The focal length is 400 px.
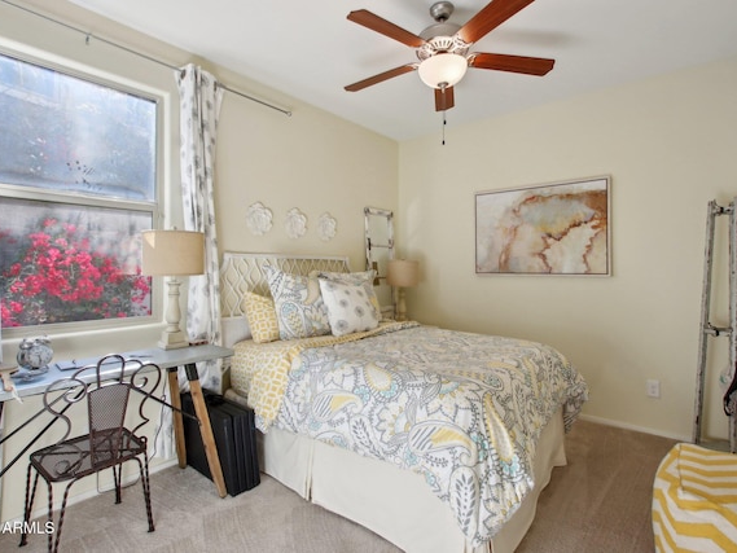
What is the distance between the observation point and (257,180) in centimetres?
310

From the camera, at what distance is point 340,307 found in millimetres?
2762

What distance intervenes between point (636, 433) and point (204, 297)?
329cm

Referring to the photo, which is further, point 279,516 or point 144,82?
point 144,82

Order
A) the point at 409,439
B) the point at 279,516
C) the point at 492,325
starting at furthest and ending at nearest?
the point at 492,325 > the point at 279,516 > the point at 409,439

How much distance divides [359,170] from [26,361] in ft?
9.82

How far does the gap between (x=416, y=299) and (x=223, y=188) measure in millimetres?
2316

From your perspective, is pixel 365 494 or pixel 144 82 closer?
pixel 365 494

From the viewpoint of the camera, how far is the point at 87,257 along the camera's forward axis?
2324mm

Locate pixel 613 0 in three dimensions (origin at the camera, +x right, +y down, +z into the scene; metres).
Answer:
(1.30, -1.46, 2.10)

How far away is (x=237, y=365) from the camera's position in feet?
8.57

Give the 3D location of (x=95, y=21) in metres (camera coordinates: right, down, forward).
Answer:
(-1.55, -1.45, 2.30)

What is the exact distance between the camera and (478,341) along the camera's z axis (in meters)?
2.52

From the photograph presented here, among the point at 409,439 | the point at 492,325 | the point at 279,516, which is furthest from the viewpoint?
the point at 492,325

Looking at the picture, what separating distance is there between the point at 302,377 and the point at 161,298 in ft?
3.73

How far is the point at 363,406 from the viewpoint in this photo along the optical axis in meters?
1.83

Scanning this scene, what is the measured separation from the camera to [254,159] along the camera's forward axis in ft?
10.1

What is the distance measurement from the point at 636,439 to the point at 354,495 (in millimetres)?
2221

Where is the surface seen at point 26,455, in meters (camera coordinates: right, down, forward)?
(-1.74, 0.91, 2.08)

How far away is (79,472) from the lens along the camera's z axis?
1635 mm

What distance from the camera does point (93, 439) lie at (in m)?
1.67

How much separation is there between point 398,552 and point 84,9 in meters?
3.24
